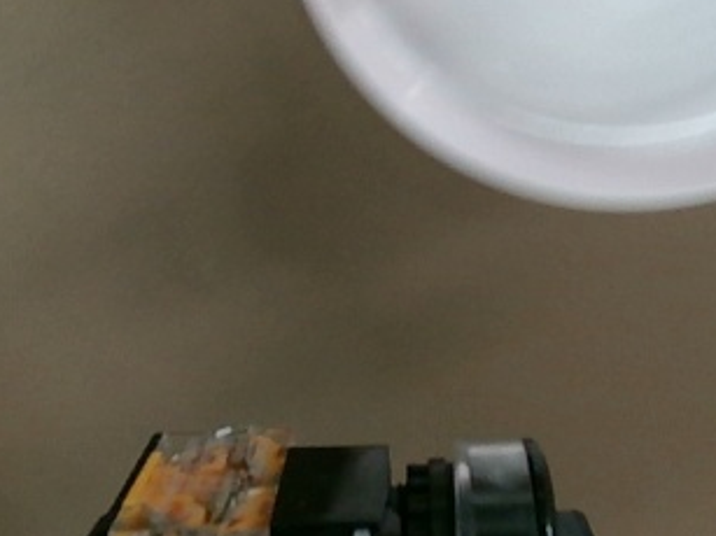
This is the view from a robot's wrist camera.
The estimated depth of the spot at pixel x=584, y=33 from the camera is 24.9 centimeters.
The segment joining the spot at pixel x=654, y=443 and the spot at pixel x=269, y=106 has a length of 17.7 centimeters.
The spot at pixel x=511, y=455 and the spot at pixel x=465, y=208 differ in depth, and the closer of them is the spot at pixel x=511, y=455.
